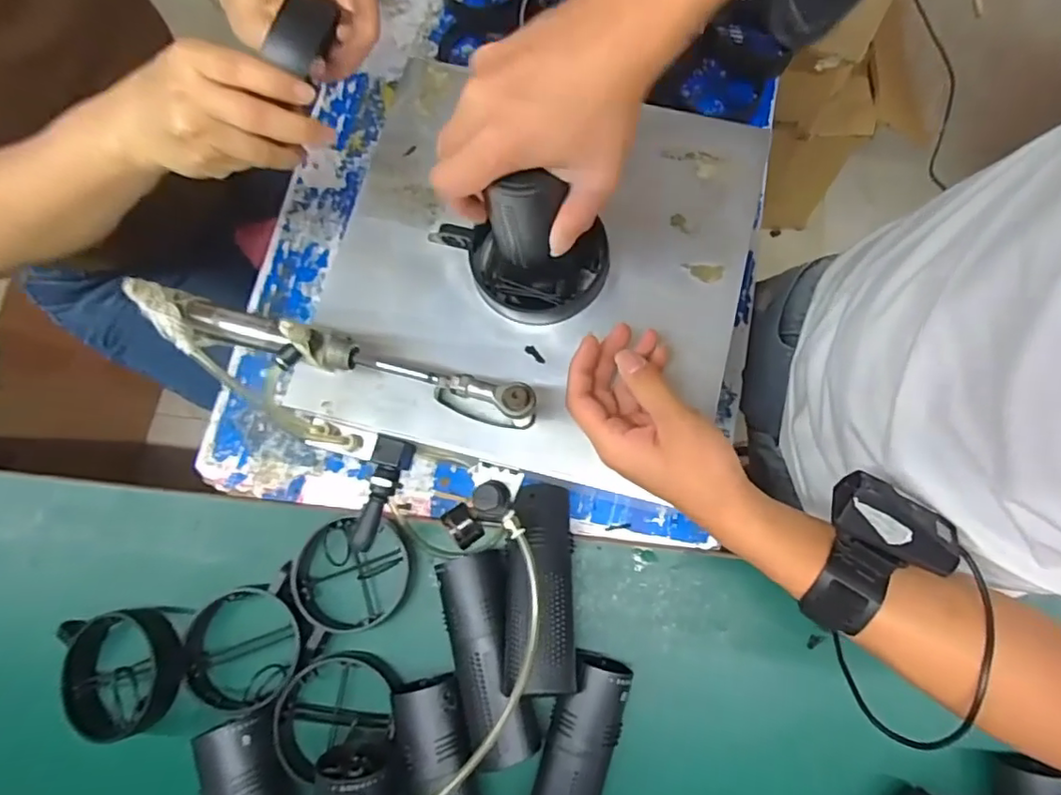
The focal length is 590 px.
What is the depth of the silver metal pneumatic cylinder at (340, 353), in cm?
35.2
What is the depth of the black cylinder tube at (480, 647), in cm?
48.2
